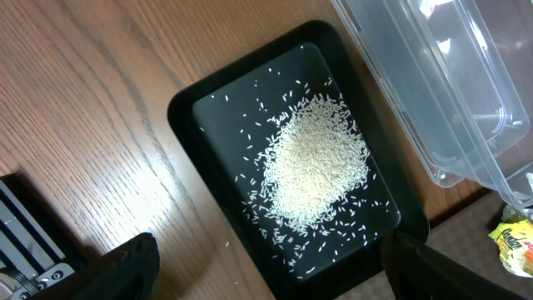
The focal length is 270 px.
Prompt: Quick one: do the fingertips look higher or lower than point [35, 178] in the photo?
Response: lower

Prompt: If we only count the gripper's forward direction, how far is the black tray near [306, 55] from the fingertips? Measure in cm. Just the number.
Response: 24.5

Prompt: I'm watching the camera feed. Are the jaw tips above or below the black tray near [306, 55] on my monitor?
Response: below

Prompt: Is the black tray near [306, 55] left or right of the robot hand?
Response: right

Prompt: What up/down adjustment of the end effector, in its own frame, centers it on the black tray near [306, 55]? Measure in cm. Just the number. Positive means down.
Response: -3.5

